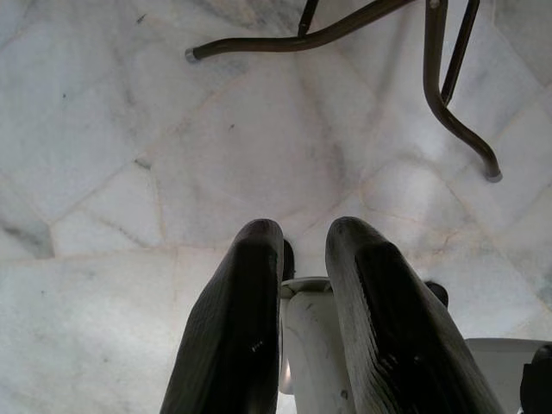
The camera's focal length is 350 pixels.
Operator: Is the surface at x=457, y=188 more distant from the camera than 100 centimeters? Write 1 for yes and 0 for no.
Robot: 0
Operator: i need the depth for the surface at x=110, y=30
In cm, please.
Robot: About 67.1 centimeters.
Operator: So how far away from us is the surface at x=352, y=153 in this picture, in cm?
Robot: About 68.2 centimeters.
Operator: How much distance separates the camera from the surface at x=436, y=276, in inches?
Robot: About 26.9 inches.
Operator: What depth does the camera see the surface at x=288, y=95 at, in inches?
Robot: About 26.7 inches.
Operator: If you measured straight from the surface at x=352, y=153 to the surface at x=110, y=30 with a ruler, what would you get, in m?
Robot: About 0.524 meters.
